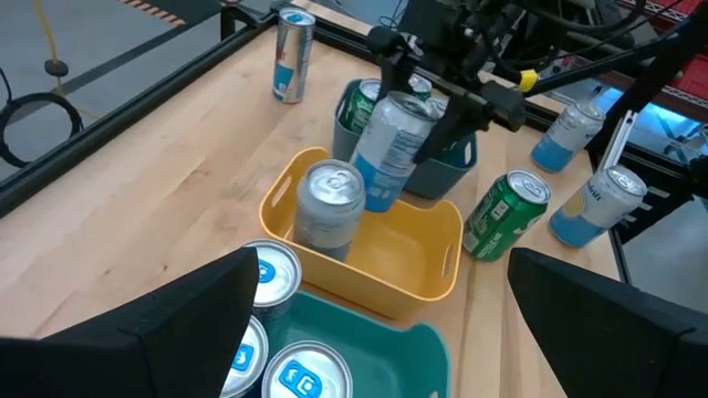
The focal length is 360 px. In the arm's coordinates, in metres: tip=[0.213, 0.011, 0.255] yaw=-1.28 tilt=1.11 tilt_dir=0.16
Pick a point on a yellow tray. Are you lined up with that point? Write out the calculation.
Yellow tray: at (412, 232)
Where the gripper would land, going straight down: (317, 388)
Error right in the image ~ 0.127 m
Error up in the image ~ 0.225 m
Image right, in the arm's axes = (cos(yaw), sin(yaw)) = (cos(-1.28), sin(-1.28)) = (0.287, -0.958)
Image up, in the arm's axes = (-sin(yaw), cos(yaw)) = (0.958, 0.287)
Move = error right * image right + error up * image up = 0.127 * (0.287, -0.958) + 0.225 * (0.958, 0.287) = (0.252, -0.057) m
Target = tip + move = (0.213, 0.011) + (0.252, -0.057) = (0.465, -0.046) m
Distance to move = sqrt(0.252**2 + (-0.057)**2) = 0.258 m
Lined up (within 0.02 m)? 0.258 >= 0.02, so no
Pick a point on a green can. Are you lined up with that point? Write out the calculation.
Green can: at (512, 206)
Where the gripper would land, going straight down: (317, 388)
Error right in the image ~ 0.211 m
Error up in the image ~ 0.209 m
Image right, in the arm's axes = (cos(yaw), sin(yaw)) = (cos(-1.28), sin(-1.28)) = (0.287, -0.958)
Image up, in the arm's axes = (-sin(yaw), cos(yaw)) = (0.958, 0.287)
Move = error right * image right + error up * image up = 0.211 * (0.287, -0.958) + 0.209 * (0.958, 0.287) = (0.261, -0.142) m
Target = tip + move = (0.213, 0.011) + (0.261, -0.142) = (0.474, -0.131) m
Distance to move = sqrt(0.261**2 + (-0.142)**2) = 0.297 m
Lined up (within 0.02 m)? 0.297 >= 0.02, so no
